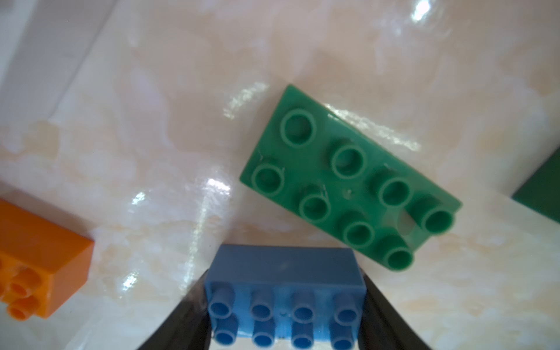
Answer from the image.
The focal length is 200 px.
aim check on the orange brick near (57, 253), tolerance 50 mm
Write 1 for yes and 0 for no.
Answer: 0
Distance of the dark green two-by-four brick near (316, 165) from the gripper fingertips?
Answer: It's 64 mm.
